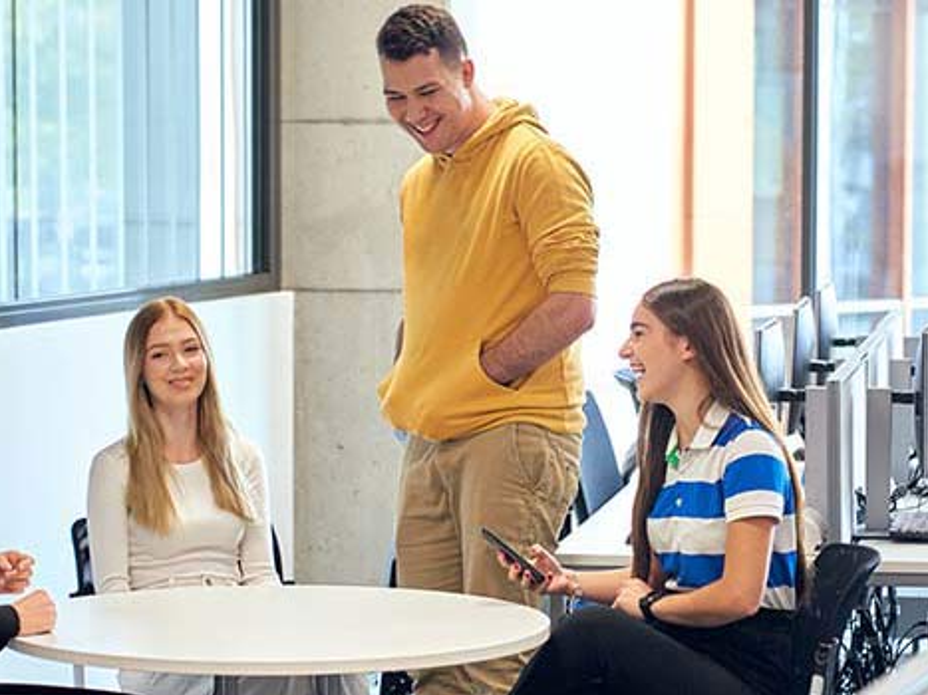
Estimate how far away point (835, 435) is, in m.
4.39
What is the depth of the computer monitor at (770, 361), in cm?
612.5
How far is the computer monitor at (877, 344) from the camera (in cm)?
560.2
